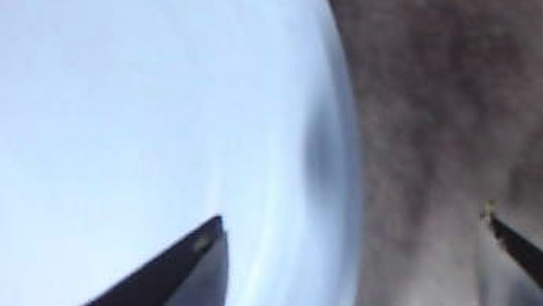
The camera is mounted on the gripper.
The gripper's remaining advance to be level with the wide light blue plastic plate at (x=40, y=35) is 6 cm.
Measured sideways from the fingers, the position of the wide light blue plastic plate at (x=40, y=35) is 8 cm left.
